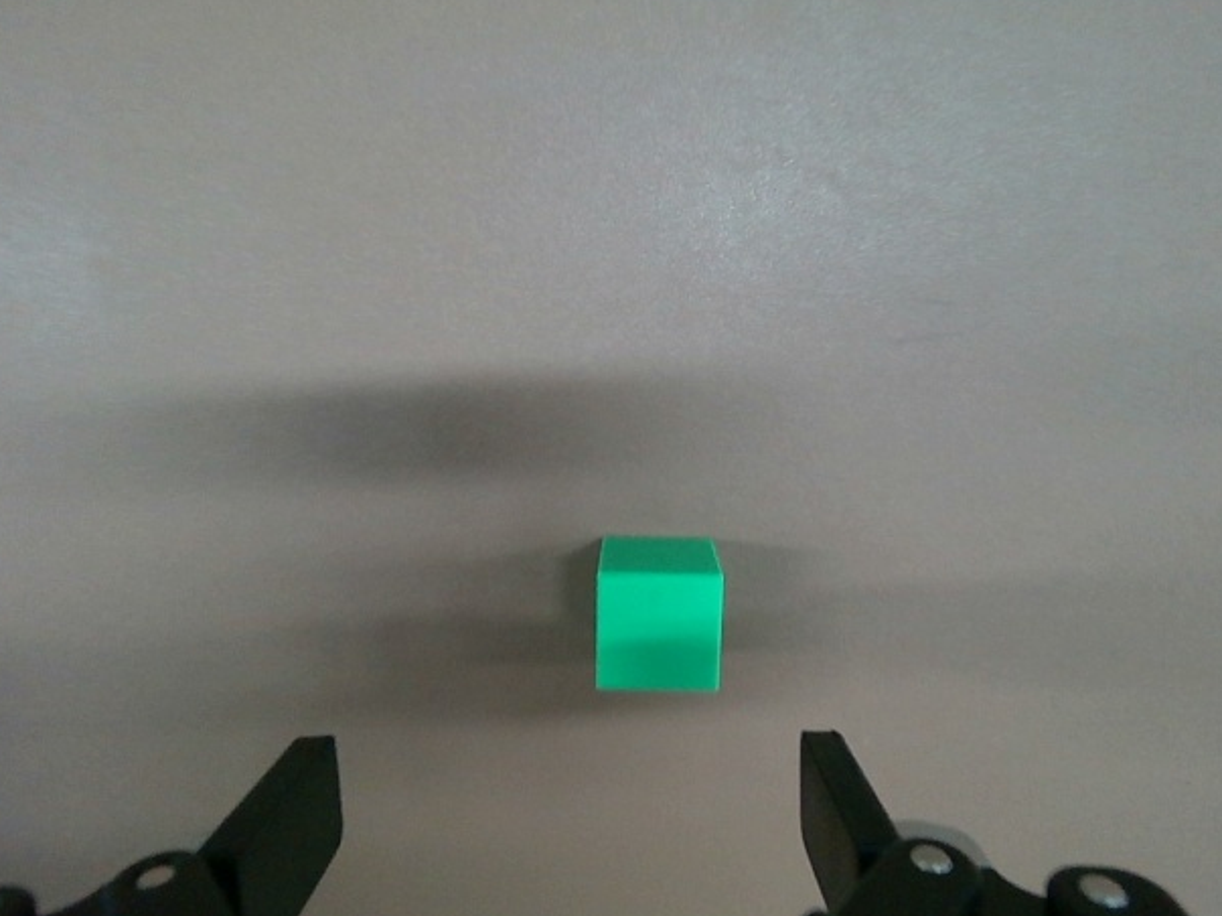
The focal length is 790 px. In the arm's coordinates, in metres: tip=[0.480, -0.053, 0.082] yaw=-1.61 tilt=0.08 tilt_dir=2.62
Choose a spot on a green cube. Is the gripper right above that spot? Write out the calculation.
Green cube: pixel (661, 586)
Going straight down, the gripper lands at: (589, 641)
Gap right in the image ~ 0.020 m
Gap up in the image ~ 0.016 m
Image right, in the arm's axes = (cos(yaw), sin(yaw)) = (cos(-1.61), sin(-1.61)) = (-0.039, -0.999)
Image up, in the arm's axes = (-sin(yaw), cos(yaw)) = (0.999, -0.039)
Move = gap right * image right + gap up * image up = 0.020 * (-0.039, -0.999) + 0.016 * (0.999, -0.039) = (0.015, -0.021) m
New position = tip + move = (0.480, -0.053) + (0.015, -0.021) = (0.495, -0.074) m
Distance to move = sqrt(0.015**2 + (-0.021)**2) = 0.026 m
Lined up (within 0.02 m)? 0.026 >= 0.02, so no
